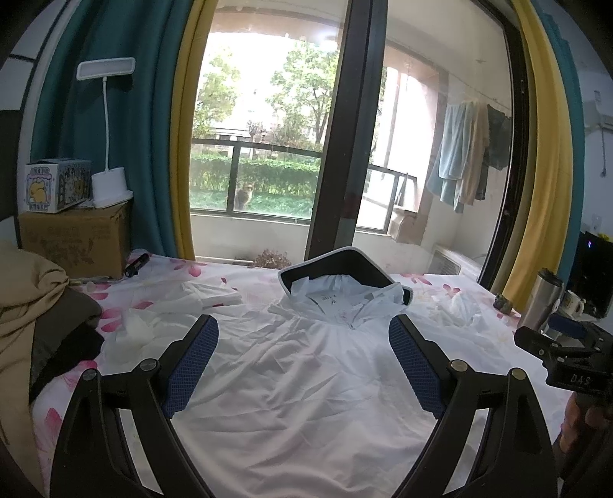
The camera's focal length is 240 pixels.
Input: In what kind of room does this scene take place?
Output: a bedroom with large windows
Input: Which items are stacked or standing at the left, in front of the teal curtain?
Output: cardboard box, smaller printed box, white lamp
Input: I want to know how far the white desk lamp seen at column 110, row 188 is from the flower-print bedsheet seen at column 161, row 276. Answer in a sentence.
Output: They're about 24.3cm apart.
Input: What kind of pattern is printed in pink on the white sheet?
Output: floral
